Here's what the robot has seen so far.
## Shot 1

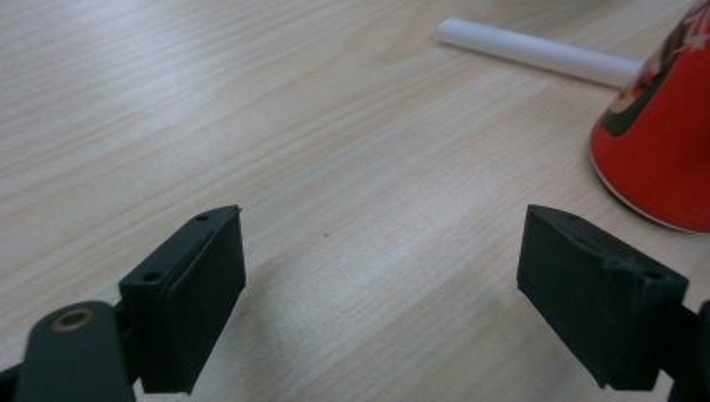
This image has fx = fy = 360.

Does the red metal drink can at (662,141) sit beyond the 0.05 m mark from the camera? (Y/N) Y
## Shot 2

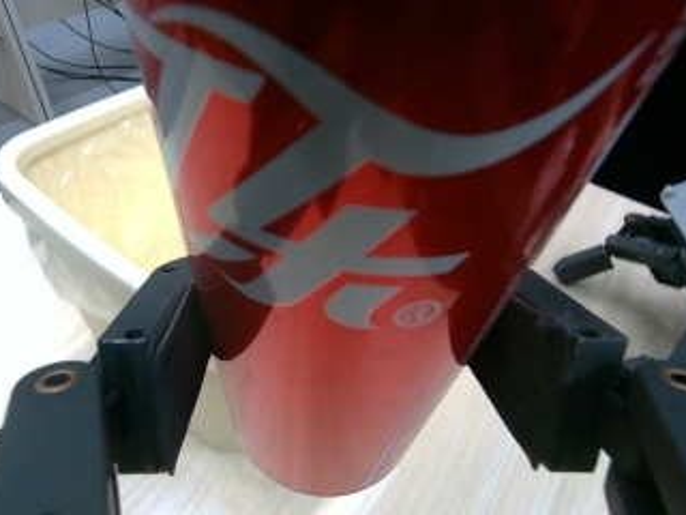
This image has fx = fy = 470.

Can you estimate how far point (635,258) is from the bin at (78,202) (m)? 0.381
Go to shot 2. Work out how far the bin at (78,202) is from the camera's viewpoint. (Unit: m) 0.249
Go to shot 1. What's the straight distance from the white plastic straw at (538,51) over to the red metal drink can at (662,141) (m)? 0.071
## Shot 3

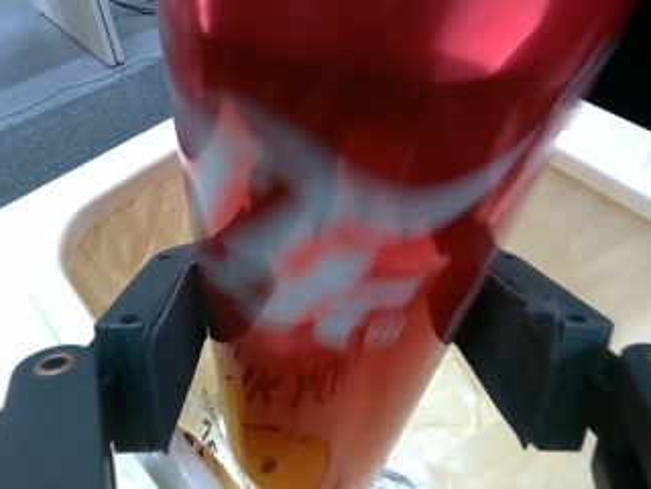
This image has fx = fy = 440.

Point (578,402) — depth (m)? 0.074
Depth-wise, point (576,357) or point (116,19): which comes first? point (576,357)
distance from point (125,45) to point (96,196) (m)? 1.704
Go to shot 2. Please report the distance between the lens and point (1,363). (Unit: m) 0.288
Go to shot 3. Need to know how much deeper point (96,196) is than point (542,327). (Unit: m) 0.044
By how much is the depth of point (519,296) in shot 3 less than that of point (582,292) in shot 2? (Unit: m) 0.318
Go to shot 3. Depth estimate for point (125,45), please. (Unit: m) 1.529
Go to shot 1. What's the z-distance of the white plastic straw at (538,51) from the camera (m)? 0.159
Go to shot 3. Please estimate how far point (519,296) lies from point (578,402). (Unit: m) 0.019
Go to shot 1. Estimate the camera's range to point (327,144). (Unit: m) 0.139
